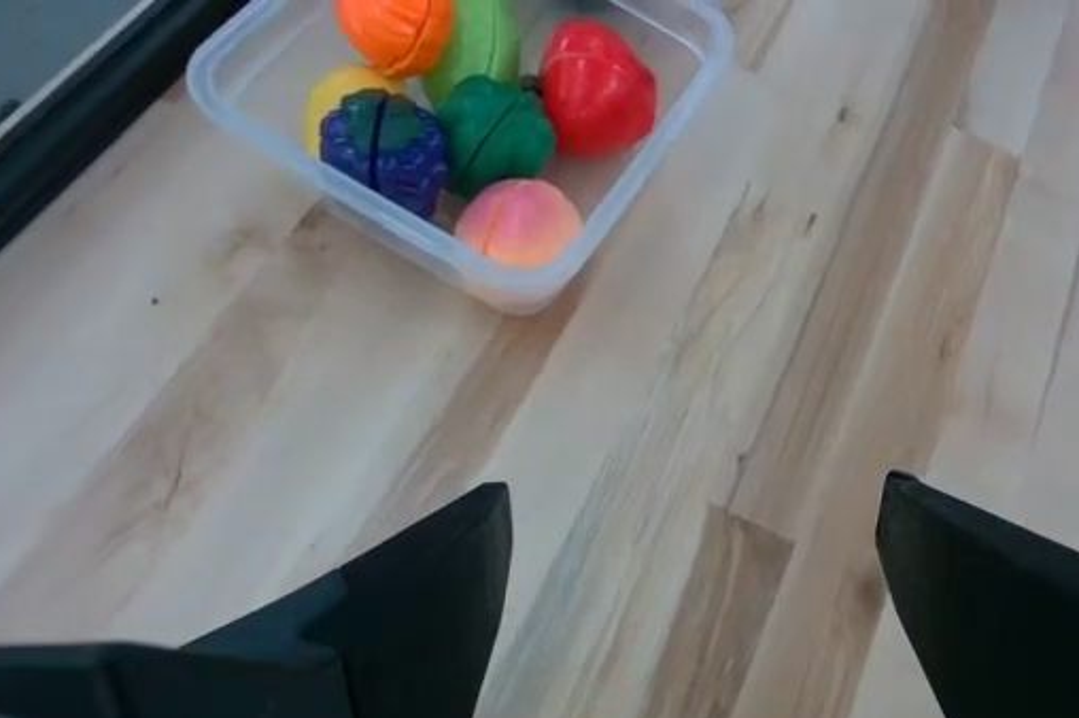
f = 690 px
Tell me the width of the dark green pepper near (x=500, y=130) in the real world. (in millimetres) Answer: About 42 mm, judging by the image.
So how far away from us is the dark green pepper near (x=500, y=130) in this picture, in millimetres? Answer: The depth is 280 mm.
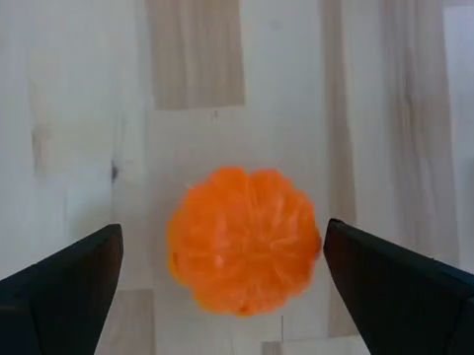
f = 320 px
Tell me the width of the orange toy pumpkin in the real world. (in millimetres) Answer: About 50 mm, judging by the image.
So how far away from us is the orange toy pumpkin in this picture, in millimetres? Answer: The depth is 98 mm.
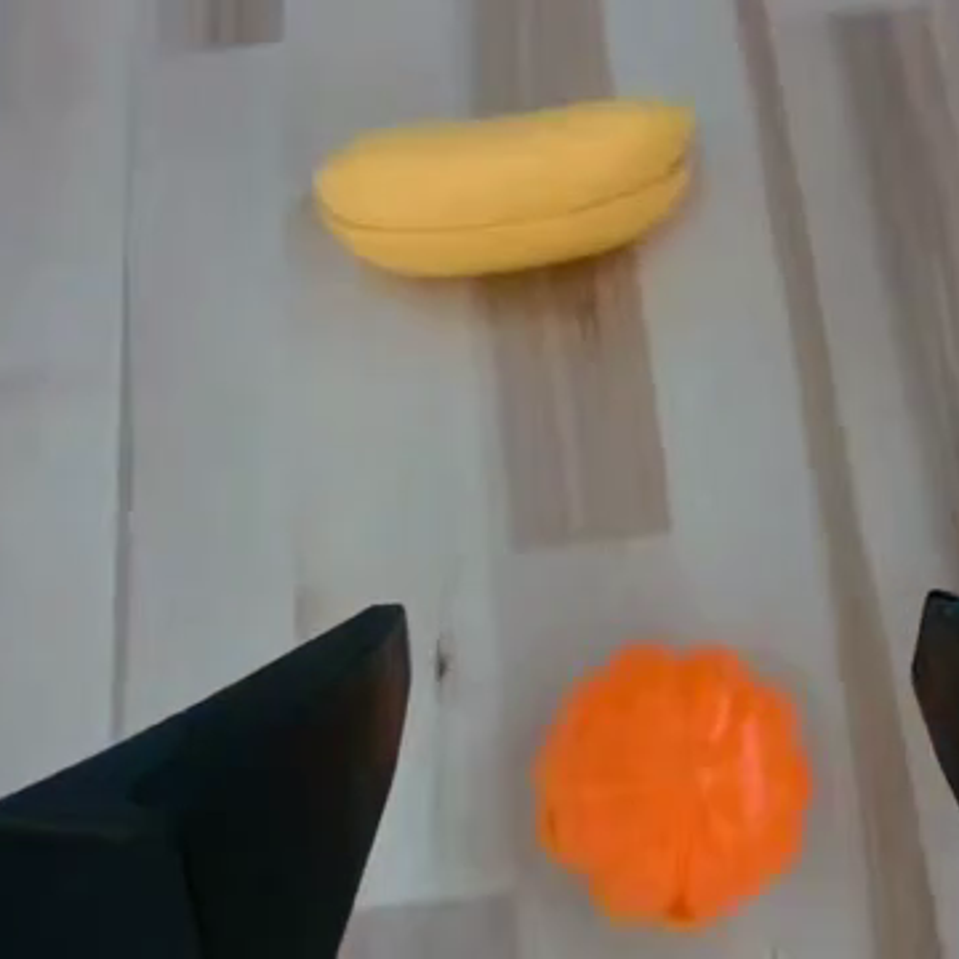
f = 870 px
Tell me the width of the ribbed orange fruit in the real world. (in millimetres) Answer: About 49 mm, judging by the image.
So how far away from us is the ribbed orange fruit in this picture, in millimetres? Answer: The depth is 156 mm.
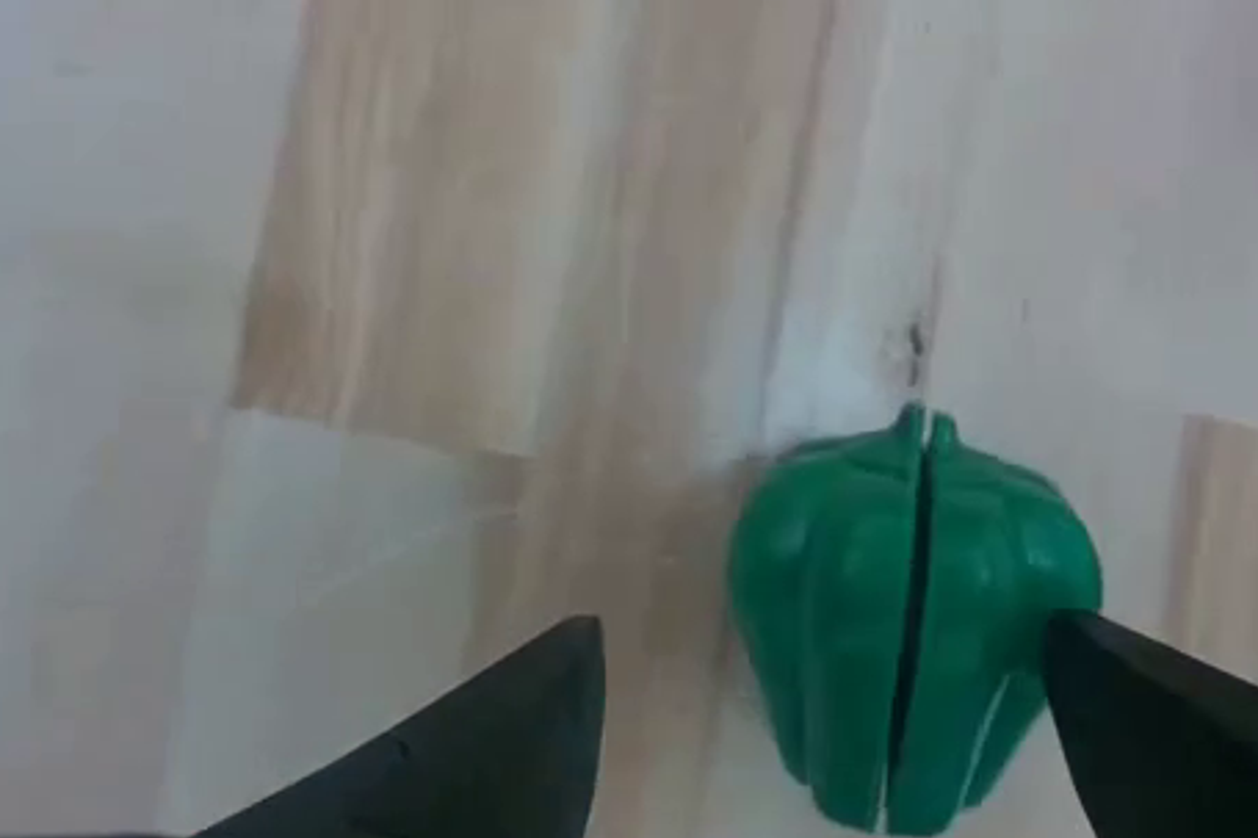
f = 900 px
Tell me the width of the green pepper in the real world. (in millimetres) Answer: About 48 mm, judging by the image.
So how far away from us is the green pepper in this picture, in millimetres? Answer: The depth is 114 mm.
